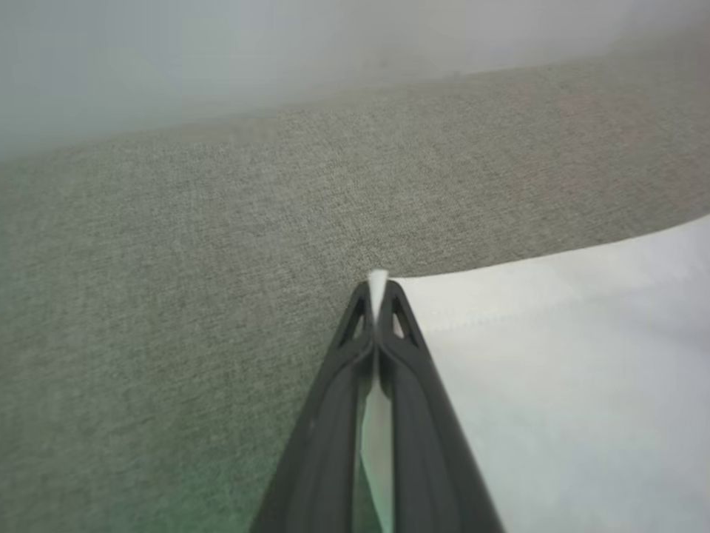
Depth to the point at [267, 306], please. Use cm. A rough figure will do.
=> 10 centimeters
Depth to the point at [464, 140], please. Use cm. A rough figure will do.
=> 15 centimeters
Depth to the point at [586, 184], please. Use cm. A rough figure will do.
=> 14 centimeters
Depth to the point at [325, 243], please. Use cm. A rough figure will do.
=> 11 centimeters
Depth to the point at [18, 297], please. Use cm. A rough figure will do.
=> 10 centimeters
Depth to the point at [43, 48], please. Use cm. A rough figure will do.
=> 22 centimeters
